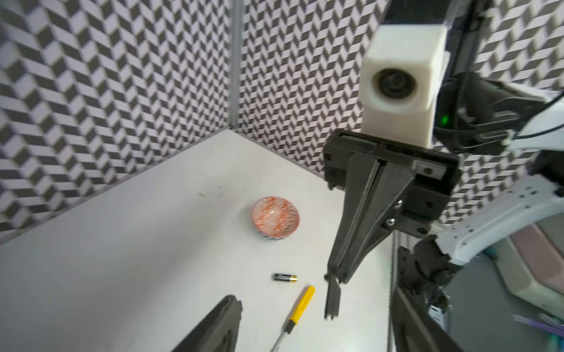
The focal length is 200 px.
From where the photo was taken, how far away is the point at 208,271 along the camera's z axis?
400mm

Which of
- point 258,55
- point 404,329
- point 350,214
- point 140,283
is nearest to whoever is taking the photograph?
point 404,329

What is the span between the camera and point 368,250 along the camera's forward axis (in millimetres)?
132

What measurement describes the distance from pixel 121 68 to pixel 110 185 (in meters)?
0.274

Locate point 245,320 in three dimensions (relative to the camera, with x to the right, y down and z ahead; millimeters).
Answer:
(-77, 241, 362)

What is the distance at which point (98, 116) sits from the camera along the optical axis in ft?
1.452

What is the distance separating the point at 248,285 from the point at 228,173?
318 millimetres

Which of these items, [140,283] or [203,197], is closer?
[140,283]

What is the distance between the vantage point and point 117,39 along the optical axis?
1.360ft

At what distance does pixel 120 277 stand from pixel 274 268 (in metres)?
0.287

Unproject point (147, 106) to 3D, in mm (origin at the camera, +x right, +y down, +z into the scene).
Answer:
(-379, -186, 531)

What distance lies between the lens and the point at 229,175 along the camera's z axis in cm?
59.9

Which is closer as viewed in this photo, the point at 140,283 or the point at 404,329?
the point at 404,329

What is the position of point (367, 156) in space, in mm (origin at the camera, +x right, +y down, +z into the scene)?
(58, -16, 143)

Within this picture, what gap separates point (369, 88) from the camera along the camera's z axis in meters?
0.111

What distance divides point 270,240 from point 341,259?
0.379m

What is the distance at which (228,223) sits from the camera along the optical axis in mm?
485

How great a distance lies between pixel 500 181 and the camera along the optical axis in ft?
1.867

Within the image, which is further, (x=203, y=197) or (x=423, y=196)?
(x=203, y=197)

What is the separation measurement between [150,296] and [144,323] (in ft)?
0.131

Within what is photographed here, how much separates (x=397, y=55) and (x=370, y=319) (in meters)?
0.488

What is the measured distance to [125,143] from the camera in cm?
51.8

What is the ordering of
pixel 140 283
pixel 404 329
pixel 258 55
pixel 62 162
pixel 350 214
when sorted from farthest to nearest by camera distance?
pixel 258 55
pixel 62 162
pixel 140 283
pixel 350 214
pixel 404 329
